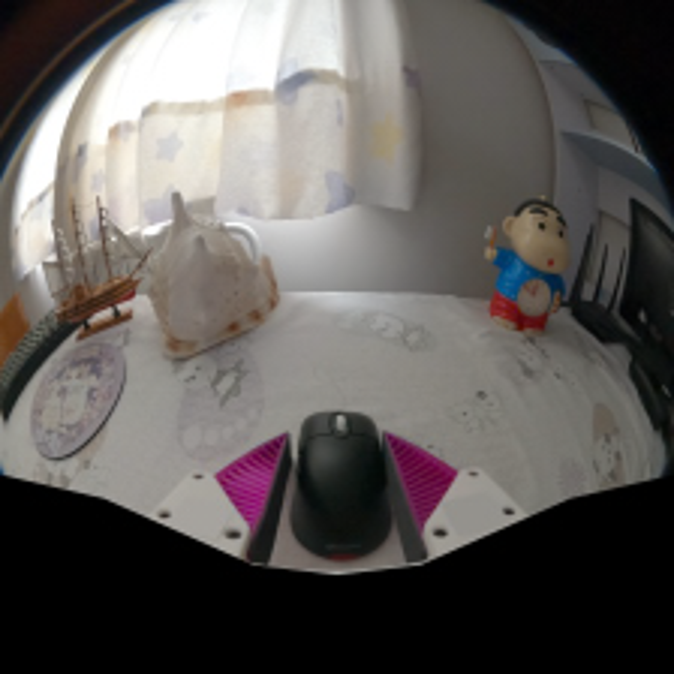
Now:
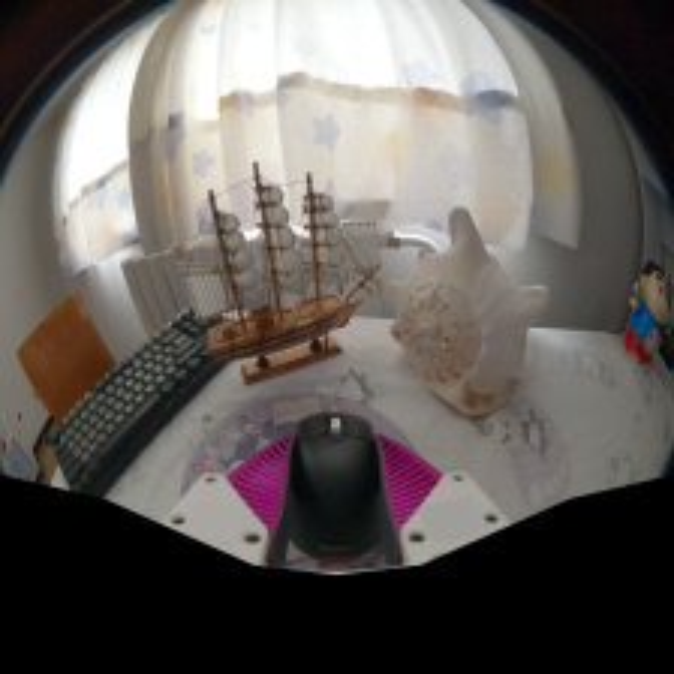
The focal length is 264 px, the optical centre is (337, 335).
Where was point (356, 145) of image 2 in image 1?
[193, 153]
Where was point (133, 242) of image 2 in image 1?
[55, 249]
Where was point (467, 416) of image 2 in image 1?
[171, 358]
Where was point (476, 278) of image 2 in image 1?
[175, 243]
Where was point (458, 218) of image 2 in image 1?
[173, 200]
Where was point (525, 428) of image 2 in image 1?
[219, 375]
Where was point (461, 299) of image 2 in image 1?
[164, 261]
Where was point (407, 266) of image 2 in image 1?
hidden
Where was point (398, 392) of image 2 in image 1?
[142, 342]
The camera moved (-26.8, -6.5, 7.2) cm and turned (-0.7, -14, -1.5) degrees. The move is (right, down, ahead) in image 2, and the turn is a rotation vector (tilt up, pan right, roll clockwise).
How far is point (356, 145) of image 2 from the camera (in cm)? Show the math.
Match in image 1: (193, 153)
Lens distortion: too large to triangulate
Depth by eye ≈ 45.4 cm
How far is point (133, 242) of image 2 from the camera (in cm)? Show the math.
Match in image 1: (55, 249)
Lens distortion: too large to triangulate
Depth by eye ≈ 69.2 cm
